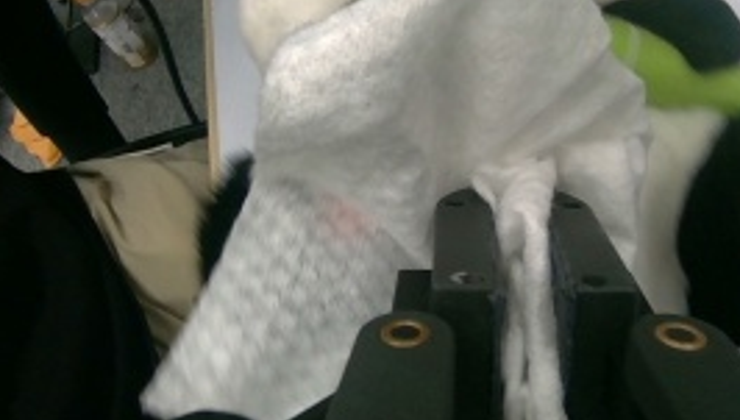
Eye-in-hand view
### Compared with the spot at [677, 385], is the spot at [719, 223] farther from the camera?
yes

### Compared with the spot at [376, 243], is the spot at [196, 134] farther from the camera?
yes

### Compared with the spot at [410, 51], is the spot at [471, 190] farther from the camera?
yes

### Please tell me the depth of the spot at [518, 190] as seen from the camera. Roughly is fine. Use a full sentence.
From the viewpoint of this photo, the spot at [518, 190] is 4 in away.

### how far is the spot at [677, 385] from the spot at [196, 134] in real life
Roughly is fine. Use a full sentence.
The vector from the spot at [196, 134] to the spot at [677, 385] has a length of 20 in.

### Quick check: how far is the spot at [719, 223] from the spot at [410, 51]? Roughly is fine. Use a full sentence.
The vector from the spot at [719, 223] to the spot at [410, 51] has a length of 3 in.

